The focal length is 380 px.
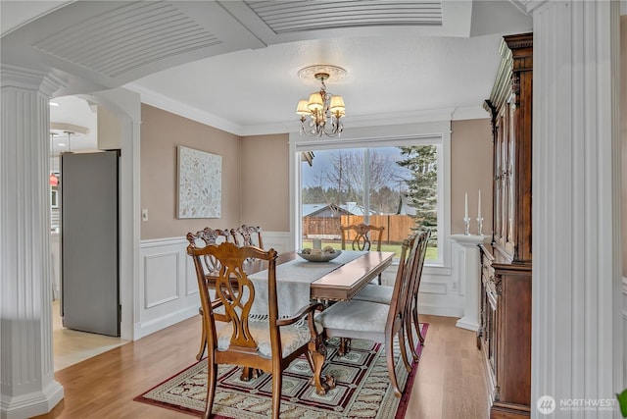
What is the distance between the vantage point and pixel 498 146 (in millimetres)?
3002

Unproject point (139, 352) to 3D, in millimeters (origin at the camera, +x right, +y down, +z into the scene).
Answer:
(-1520, 1250, 3295)

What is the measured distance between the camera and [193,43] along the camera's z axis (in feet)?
6.49

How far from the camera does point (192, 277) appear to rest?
4.46m

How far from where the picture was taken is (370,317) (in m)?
2.60

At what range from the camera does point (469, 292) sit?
13.0 ft

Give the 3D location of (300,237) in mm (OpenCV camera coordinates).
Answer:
(-185, 398, 5285)

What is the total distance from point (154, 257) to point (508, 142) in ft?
11.1

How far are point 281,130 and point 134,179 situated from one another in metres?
2.19

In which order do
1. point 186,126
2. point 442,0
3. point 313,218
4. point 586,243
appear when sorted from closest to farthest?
1. point 586,243
2. point 442,0
3. point 186,126
4. point 313,218

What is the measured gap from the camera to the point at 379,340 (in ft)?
8.29

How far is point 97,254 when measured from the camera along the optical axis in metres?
3.82

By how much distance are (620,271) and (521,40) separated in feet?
4.25

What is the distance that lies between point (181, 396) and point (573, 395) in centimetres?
223

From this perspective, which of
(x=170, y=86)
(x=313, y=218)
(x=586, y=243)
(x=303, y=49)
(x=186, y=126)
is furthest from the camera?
(x=313, y=218)

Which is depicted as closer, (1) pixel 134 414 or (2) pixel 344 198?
(1) pixel 134 414

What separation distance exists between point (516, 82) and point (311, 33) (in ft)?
3.70

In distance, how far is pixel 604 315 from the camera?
1145 millimetres

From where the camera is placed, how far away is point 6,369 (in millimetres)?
2244

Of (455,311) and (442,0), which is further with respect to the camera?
(455,311)

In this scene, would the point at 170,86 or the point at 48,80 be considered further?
the point at 170,86

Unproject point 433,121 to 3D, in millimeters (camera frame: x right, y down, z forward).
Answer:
(1440, -1058, 4523)

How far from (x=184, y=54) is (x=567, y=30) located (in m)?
1.80
